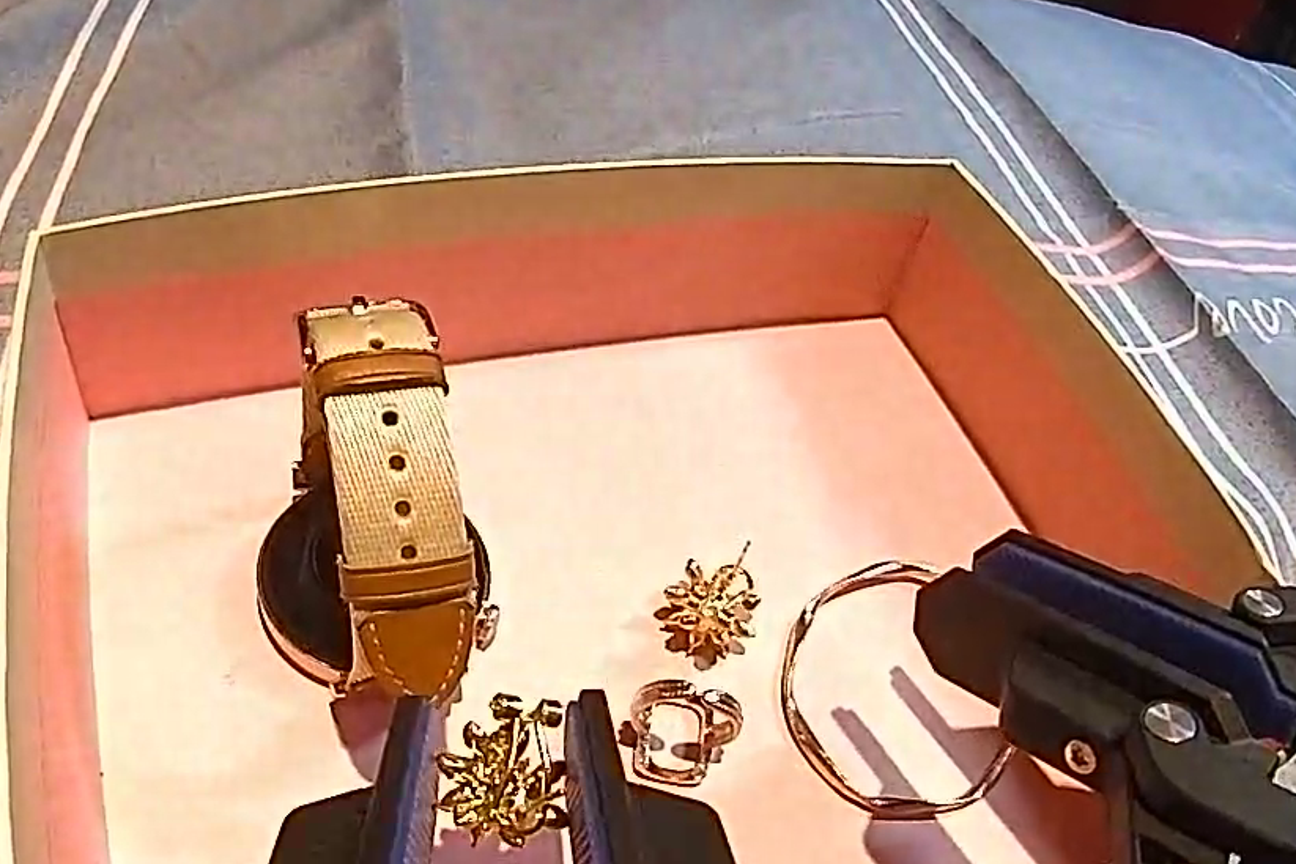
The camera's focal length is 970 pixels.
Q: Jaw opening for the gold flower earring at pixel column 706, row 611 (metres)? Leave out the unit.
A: 0.019
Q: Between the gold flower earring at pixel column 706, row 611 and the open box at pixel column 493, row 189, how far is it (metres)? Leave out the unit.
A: 0.086
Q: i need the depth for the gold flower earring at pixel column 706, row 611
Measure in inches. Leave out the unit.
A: 6.6
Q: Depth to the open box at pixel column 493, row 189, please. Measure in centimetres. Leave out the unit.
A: 17.4
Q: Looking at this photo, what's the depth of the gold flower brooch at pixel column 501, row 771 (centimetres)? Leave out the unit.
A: 12.5
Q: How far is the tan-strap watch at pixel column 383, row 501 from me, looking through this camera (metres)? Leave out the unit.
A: 0.123
